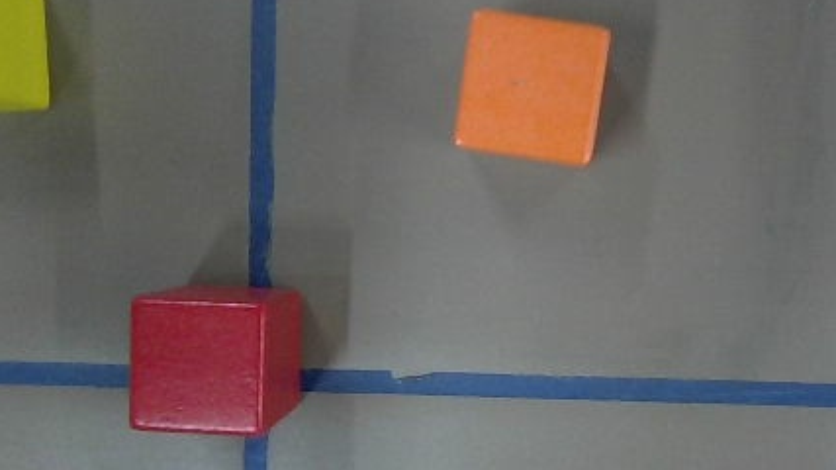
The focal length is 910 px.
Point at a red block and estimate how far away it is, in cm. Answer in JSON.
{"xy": [216, 351], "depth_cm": 32.5}
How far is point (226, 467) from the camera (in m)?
0.378
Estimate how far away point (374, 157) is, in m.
0.368
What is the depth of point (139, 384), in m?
0.325
